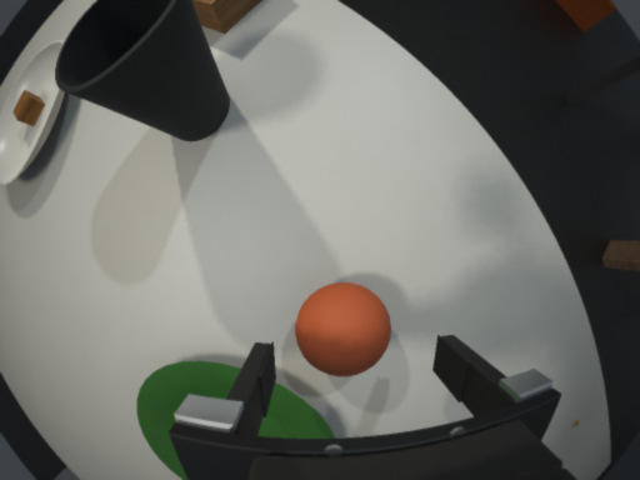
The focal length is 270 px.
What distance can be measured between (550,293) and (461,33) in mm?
1147

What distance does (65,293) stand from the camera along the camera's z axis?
0.588 ft

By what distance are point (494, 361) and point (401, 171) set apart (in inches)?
7.14

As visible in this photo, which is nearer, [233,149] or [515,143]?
[233,149]

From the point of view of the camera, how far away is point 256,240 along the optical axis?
17.9 centimetres

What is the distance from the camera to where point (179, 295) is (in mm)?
180

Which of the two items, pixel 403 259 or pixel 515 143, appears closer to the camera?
pixel 403 259

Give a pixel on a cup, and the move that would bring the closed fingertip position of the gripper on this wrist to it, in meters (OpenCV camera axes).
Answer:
(151,71), offset (-0.090, -0.131, -0.042)

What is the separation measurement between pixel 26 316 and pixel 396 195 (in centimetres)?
44.5

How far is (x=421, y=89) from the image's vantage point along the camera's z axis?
0.18m

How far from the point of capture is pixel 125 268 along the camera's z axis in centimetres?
17.9

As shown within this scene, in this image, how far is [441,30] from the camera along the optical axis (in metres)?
0.77

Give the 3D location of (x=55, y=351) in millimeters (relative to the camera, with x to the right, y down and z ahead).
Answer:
(-307, 130, 181)

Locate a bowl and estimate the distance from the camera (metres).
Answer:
(49,120), 0.146 metres

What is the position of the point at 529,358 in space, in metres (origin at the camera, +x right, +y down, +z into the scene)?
(0.200, 0.113, 0.182)

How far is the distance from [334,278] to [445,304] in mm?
87

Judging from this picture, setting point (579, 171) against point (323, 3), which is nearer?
point (323, 3)

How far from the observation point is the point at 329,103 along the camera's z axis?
6.97 inches

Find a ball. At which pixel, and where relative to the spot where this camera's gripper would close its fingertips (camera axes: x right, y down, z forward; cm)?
(343, 329), offset (-0.8, -1.7, 0.1)

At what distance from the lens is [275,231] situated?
17.9cm
